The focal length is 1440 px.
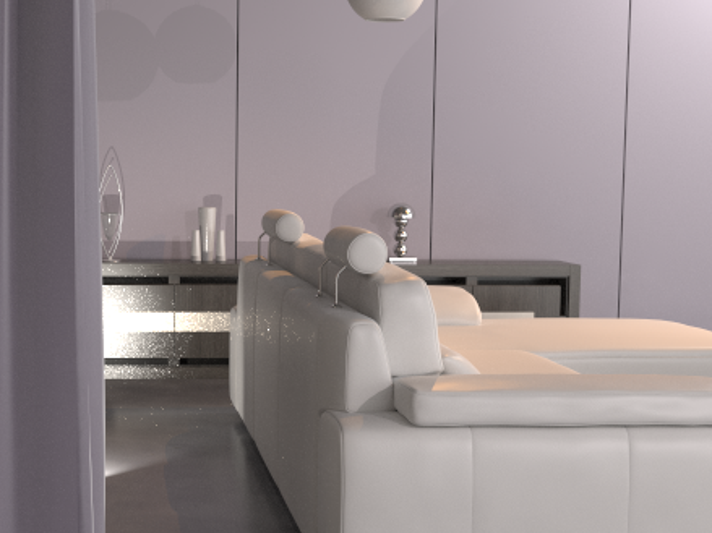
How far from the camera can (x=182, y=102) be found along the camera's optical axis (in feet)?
23.5

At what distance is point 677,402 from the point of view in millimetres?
3194

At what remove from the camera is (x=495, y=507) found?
3133mm

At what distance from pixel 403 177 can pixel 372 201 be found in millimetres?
200

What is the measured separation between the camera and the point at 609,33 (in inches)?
295

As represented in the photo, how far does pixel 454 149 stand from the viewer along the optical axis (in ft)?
24.3

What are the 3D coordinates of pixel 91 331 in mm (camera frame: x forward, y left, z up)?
(1645, 306, -75)

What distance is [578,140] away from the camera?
7.50 m

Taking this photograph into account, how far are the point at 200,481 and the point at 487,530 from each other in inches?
64.6

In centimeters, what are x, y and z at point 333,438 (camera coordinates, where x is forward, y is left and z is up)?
(316, 5, -38)

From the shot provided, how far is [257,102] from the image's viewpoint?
721 centimetres

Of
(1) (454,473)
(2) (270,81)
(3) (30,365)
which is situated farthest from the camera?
(2) (270,81)

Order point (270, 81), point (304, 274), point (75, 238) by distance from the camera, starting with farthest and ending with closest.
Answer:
point (270, 81), point (304, 274), point (75, 238)

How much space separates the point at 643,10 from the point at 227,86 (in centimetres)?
216

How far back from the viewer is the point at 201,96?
7.16 meters

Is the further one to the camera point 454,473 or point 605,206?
point 605,206

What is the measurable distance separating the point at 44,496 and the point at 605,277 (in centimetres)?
632

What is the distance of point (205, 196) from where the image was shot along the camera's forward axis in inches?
284

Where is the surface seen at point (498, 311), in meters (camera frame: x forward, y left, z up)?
(7.06, -0.69, -0.22)

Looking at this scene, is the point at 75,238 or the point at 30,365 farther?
the point at 75,238

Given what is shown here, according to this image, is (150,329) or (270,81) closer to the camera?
(150,329)

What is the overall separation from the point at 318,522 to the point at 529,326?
2365mm

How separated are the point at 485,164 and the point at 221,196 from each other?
1361 millimetres
